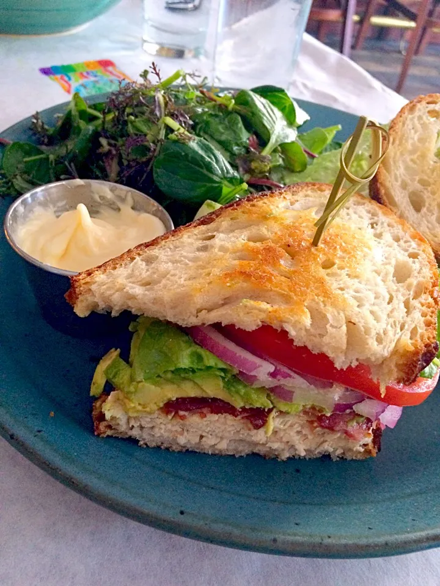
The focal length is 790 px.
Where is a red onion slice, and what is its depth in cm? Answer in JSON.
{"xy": [230, 351], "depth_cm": 27.4}
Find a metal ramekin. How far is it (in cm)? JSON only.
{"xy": [58, 278], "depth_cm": 29.3}
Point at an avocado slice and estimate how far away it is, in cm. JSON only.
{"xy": [101, 373], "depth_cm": 28.2}
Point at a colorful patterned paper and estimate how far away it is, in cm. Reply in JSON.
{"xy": [86, 76], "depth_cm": 49.0}
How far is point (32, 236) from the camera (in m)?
0.314
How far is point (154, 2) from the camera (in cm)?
51.5
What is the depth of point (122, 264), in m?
0.291
